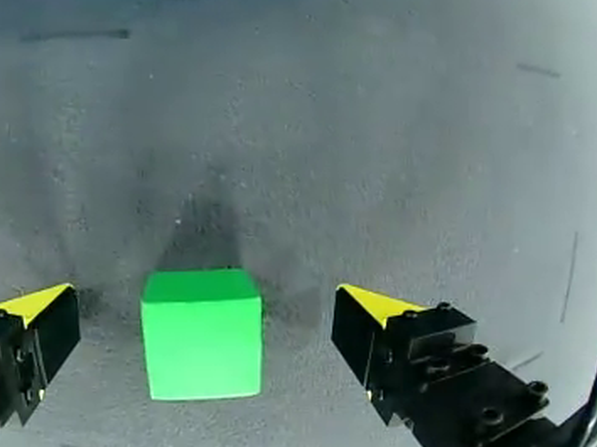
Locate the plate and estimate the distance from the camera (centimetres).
No plate in view, so I can't say.
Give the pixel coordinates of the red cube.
I can't spot any red cube.
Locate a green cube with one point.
(203,333)
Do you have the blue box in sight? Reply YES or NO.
NO.
